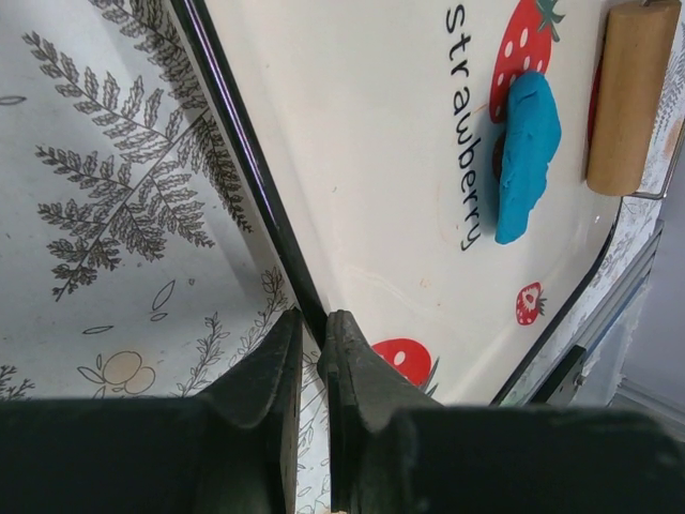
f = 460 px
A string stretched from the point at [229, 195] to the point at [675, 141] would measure 505 millimetres.
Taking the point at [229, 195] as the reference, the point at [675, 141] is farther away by 341 millimetres.
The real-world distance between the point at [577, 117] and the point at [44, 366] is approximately 283 millimetres.
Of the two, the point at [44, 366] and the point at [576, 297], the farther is the point at [576, 297].
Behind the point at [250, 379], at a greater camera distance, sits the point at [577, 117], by 184 millimetres.
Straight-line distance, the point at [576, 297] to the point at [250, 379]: 365 millimetres.
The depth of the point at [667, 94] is 387 millimetres.
